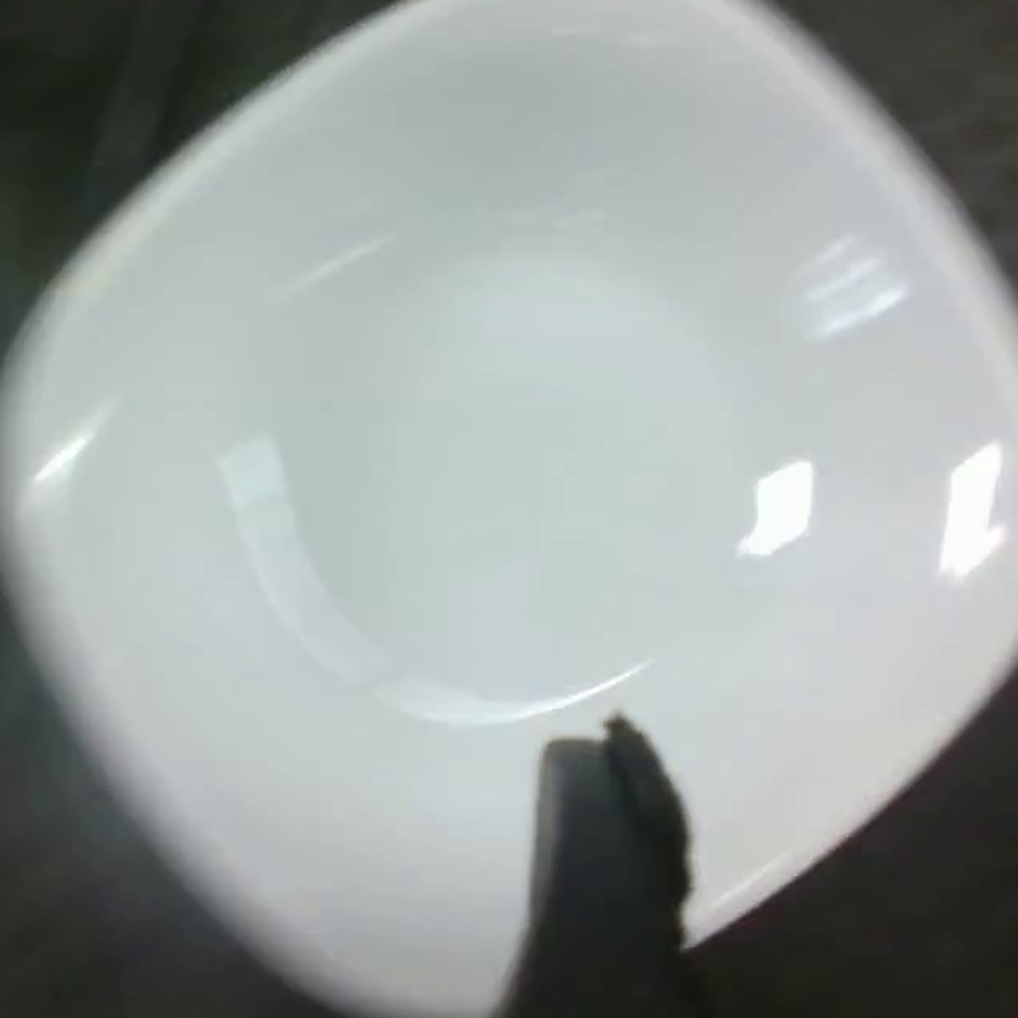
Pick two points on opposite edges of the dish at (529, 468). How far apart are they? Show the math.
Physical size ≈ 14.3 cm
Edges: (109, 776), (947, 192)
Apparent size = √((947 − 109)² + (776 − 192)²) = 1021 px
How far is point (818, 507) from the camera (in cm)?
22.2
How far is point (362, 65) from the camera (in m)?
0.218
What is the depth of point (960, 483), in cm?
21.0
